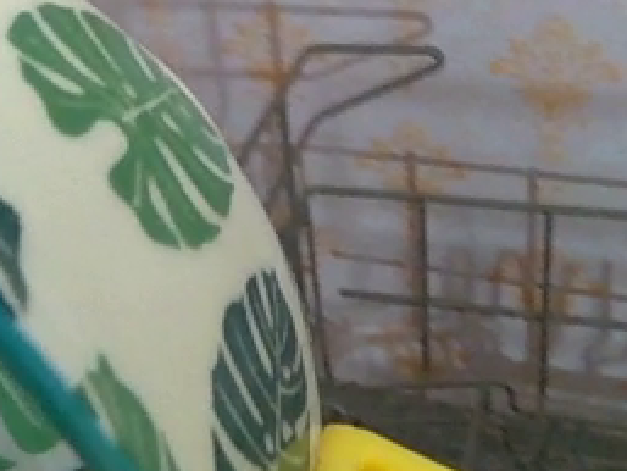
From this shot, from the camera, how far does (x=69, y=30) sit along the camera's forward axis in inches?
2.99

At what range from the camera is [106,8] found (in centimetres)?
51.3

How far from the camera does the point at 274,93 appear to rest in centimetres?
50.7

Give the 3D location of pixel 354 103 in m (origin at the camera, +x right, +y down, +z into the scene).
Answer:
(0.021, -0.069, 0.493)

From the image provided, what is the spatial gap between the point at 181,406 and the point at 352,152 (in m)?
0.46

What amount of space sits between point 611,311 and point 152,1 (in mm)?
294

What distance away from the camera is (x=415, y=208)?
1.706 feet

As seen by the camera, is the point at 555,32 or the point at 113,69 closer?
the point at 113,69

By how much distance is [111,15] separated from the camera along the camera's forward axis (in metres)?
0.51

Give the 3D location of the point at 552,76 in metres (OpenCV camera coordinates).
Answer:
(0.113, -0.075, 0.449)

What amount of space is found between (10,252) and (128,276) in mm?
11

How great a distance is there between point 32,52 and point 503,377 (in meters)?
0.52

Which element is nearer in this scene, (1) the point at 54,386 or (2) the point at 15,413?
(1) the point at 54,386

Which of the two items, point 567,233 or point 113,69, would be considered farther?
point 567,233

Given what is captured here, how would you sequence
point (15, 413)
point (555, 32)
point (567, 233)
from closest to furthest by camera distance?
point (15, 413), point (555, 32), point (567, 233)

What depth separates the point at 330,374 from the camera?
2.004 ft

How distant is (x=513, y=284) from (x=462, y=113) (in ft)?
0.35

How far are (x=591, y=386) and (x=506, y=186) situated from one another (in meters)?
0.13

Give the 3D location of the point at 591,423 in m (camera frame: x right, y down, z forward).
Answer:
(0.157, 0.104, 0.558)

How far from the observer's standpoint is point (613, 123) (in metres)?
0.45

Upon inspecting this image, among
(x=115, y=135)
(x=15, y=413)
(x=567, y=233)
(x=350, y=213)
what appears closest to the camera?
(x=115, y=135)

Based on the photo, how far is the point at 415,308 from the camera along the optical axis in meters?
0.56

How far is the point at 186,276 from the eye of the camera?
0.07 meters
